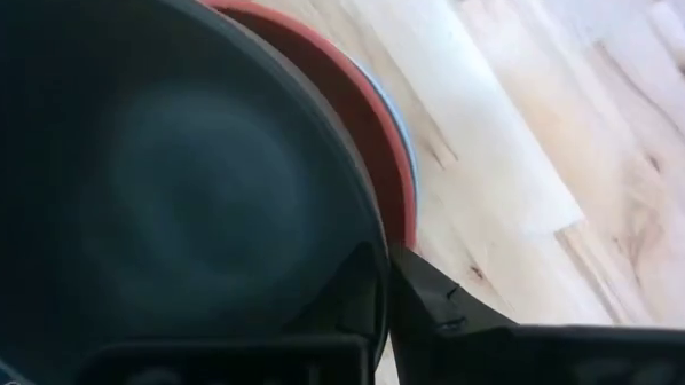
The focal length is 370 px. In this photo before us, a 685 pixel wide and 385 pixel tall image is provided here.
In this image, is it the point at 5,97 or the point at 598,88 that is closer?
the point at 5,97

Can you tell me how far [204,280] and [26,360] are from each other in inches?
2.57

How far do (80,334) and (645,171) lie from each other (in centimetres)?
29.0

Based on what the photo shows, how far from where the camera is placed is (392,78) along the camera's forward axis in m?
0.231

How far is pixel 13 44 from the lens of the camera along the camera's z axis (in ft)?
0.350

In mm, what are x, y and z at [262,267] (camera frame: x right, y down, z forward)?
(-30, 28, 139)

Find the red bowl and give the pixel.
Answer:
(370,133)

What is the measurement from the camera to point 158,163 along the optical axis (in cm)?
13.3

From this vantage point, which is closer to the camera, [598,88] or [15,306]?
[15,306]

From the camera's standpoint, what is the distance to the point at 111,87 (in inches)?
4.72

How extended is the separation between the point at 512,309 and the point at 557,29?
6.84 inches

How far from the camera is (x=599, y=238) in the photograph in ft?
0.741

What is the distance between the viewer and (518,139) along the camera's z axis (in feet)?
0.734

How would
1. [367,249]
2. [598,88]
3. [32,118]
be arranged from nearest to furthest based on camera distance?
[367,249] < [32,118] < [598,88]

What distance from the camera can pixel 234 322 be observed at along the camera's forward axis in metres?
0.142

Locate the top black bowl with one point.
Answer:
(166, 202)

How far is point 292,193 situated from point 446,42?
15.1 cm

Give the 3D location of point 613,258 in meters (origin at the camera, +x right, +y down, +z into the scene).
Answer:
(0.165, 0.040, 0.227)

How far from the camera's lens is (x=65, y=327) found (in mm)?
136
